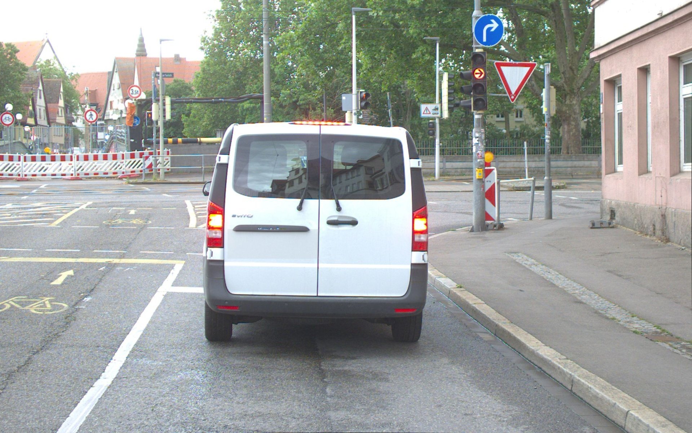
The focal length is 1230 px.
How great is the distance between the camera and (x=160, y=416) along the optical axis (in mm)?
7668

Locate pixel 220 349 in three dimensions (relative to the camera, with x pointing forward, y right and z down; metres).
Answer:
(10.21, -1.02, 1.13)

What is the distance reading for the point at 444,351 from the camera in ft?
34.1

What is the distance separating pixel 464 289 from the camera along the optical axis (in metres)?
14.0

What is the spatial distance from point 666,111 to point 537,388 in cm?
1238

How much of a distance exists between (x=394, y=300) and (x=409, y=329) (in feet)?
1.91

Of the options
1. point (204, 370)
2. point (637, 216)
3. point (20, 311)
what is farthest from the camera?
point (637, 216)

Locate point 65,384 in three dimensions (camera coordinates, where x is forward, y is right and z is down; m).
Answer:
(8.77, -1.97, 1.22)

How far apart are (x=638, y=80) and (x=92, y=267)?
10.8 m

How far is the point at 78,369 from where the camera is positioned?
31.0 feet

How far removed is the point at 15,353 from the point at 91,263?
23.0ft

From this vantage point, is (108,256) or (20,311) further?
(108,256)

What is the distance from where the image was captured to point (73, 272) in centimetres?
1607

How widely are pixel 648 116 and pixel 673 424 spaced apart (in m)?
15.2

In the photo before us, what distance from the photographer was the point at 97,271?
16.3m

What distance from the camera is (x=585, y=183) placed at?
132 feet

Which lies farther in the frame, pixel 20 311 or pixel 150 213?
pixel 150 213

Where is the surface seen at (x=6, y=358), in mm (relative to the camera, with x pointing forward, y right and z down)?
(9802, -2677, 1154)

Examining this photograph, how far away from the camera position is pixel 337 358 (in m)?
9.93

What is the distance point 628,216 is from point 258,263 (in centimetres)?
1475

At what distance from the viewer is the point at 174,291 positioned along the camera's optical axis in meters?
14.4

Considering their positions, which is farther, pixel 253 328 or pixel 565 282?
pixel 565 282

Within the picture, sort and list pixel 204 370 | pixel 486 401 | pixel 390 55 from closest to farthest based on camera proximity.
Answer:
1. pixel 486 401
2. pixel 204 370
3. pixel 390 55
